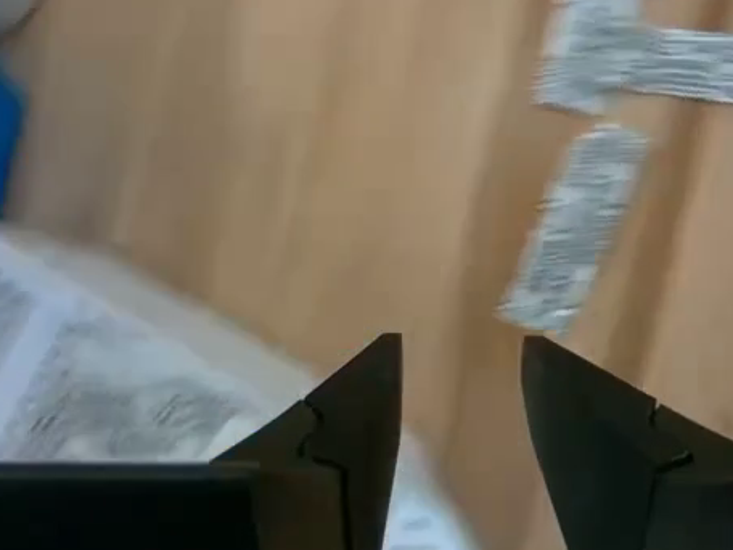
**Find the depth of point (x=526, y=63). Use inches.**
8.2 in.

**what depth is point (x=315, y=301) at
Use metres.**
0.218 m.

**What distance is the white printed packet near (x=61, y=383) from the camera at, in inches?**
8.8 in.

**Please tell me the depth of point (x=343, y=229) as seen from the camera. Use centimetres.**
21.6 cm.

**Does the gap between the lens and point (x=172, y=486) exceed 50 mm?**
Nope.

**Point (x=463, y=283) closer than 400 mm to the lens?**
Yep.

